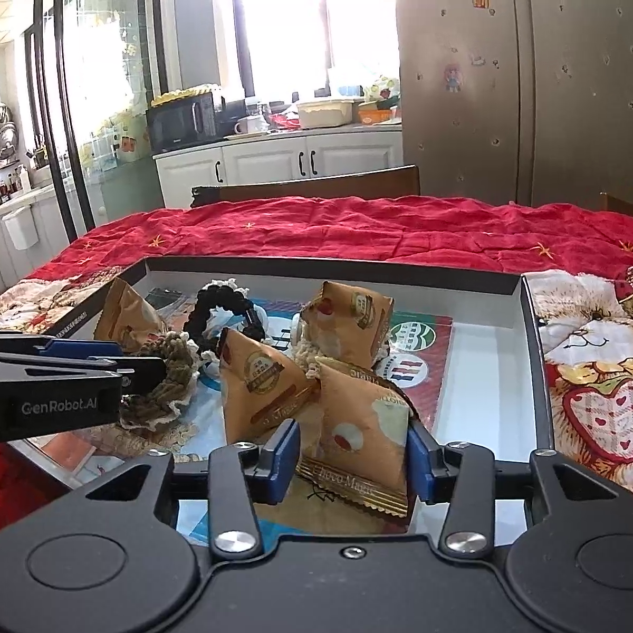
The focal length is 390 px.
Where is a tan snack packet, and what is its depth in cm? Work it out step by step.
Location: (347, 320)
Edge pixels: (303, 308), (386, 335)
Apparent span = sqrt((386 - 303)^2 + (335 - 308)^2) = 87 px
Real span ≈ 4.5 cm
Distance from the camera = focal length * real span / apparent span = 390 * 4.5 / 87 = 20.2 cm
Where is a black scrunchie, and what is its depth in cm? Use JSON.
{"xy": [212, 296], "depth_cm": 25.5}
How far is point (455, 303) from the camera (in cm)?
25.5
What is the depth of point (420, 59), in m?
1.03
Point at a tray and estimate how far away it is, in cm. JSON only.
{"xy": [494, 394], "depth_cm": 20.2}
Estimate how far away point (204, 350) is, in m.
0.22
